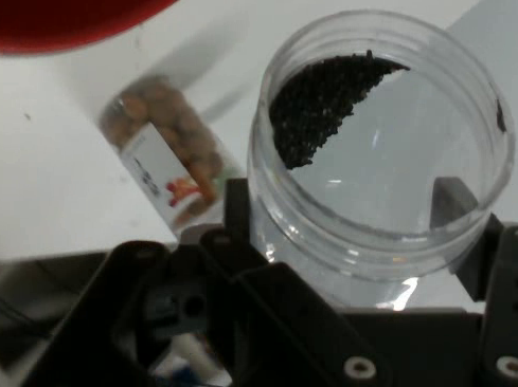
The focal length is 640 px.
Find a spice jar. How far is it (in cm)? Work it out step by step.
Location: (173, 154)
Edges: (136, 180), (209, 128)
Size in pixels = √((209 - 136)² + (180 - 128)²) = 90 px
Actual size ≈ 6.0 cm
Distance from the camera = focal length × actual size / size in pixels = 640 × 6.0 / 90 = 42.7 cm
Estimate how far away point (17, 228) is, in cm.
49.6
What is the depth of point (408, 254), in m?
0.147
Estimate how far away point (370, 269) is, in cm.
15.2
